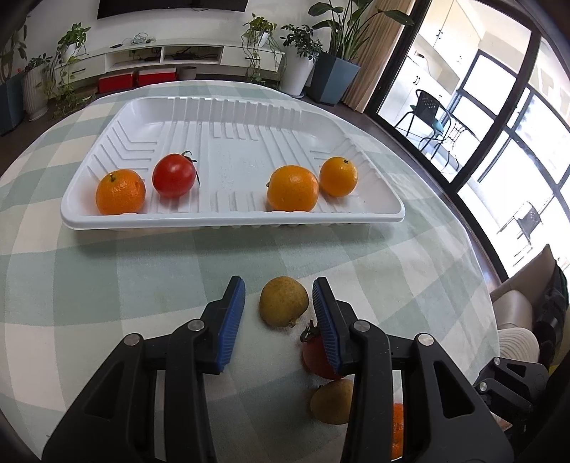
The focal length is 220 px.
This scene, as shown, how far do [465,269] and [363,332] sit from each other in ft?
0.856

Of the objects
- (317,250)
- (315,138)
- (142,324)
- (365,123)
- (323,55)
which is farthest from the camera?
(365,123)

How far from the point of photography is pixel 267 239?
163 mm

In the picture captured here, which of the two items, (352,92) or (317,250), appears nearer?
(317,250)

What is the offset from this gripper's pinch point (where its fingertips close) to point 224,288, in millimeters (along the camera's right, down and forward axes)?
(-33, 1, 0)

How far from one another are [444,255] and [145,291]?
30.4 cm

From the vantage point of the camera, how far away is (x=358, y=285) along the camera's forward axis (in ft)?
0.522

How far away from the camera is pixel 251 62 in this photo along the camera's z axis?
4.908 ft

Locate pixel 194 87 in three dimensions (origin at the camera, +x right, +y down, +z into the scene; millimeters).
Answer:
(-159, -272, 334)

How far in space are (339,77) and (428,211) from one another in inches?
83.38

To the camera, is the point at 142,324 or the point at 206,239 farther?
the point at 206,239

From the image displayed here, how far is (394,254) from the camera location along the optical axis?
0.629 ft

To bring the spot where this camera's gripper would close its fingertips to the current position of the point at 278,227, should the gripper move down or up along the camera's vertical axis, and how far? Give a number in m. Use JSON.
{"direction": "up", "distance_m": 0.037}

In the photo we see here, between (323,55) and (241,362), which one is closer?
(241,362)

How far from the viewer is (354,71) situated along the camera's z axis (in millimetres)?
1714

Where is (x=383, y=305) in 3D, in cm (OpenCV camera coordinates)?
(8.4, 5.9, 15.4)

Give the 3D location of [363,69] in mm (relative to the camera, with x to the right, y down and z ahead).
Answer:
(944, -1767, 1820)

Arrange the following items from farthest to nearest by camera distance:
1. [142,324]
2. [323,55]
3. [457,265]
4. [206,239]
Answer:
[323,55] → [457,265] → [206,239] → [142,324]

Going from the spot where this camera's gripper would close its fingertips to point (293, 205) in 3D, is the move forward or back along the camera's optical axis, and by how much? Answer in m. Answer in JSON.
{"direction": "forward", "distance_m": 0.030}

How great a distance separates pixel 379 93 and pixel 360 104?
35.2cm

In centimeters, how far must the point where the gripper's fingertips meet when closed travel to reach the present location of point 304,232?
6.1

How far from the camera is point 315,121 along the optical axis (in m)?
0.297

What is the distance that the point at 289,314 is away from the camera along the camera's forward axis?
0.114 m

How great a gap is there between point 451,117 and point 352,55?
151.2cm

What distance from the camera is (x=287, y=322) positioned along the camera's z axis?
0.116m

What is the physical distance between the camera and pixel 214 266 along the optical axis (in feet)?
0.452

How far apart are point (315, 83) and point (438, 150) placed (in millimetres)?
1755
